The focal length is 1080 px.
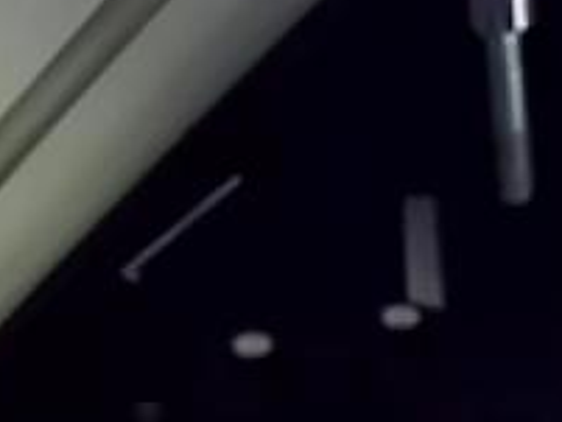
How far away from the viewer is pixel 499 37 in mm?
192

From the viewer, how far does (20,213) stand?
22.8 centimetres

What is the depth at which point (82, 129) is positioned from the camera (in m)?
0.219

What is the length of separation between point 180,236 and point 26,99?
4.3 centimetres

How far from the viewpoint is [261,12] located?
0.206m

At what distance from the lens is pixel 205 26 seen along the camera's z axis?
0.681 ft

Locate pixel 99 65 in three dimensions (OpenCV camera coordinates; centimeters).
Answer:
(-3.7, -2.9, 21.6)

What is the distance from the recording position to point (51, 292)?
0.746 feet

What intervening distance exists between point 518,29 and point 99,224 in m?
0.095

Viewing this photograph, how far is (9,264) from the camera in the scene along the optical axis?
234mm

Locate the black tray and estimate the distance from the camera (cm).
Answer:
(314, 74), 20.3 cm

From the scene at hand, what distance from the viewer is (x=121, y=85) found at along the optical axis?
0.214 m

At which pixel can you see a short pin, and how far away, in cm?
[418, 247], 15.8 cm

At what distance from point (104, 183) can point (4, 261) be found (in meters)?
0.032

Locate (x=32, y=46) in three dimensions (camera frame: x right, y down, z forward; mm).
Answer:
(-50, -32, 208)
